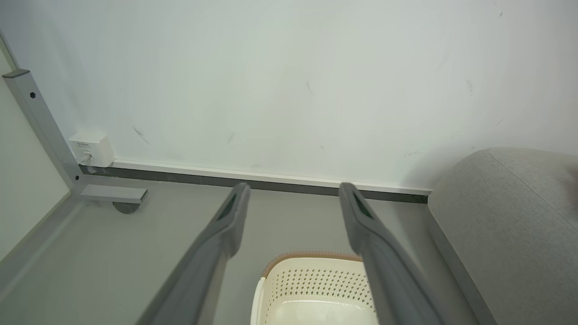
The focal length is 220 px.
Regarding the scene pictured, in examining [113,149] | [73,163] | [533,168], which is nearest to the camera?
[533,168]

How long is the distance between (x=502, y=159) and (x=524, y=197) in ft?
0.385

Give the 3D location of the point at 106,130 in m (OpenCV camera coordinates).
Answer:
(-0.549, -0.125, 0.649)

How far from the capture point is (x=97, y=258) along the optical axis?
0.532m

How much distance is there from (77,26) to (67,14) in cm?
2.9

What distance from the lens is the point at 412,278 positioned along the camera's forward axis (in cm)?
6.2

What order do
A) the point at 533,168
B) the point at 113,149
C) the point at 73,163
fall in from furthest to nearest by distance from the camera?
the point at 113,149
the point at 73,163
the point at 533,168

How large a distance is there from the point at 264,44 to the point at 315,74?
14.1cm

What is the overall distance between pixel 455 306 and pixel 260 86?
0.760 meters

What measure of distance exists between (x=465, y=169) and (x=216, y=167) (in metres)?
0.727

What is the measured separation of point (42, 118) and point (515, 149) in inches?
43.96

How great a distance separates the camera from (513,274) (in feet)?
1.331

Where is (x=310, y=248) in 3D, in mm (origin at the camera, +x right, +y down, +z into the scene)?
(64, 223, 635)

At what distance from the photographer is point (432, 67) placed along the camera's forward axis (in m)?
0.545

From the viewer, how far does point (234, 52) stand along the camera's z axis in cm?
52.5

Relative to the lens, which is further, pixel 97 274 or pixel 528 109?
pixel 528 109

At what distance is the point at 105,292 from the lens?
0.478 metres

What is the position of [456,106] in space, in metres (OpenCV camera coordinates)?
(0.476, -0.185, 0.608)

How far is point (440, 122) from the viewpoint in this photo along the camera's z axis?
25.18 inches

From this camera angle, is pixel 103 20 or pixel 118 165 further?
pixel 118 165

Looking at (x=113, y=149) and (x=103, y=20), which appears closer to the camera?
(x=103, y=20)

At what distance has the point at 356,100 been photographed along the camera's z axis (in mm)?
599

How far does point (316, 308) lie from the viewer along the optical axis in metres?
0.505
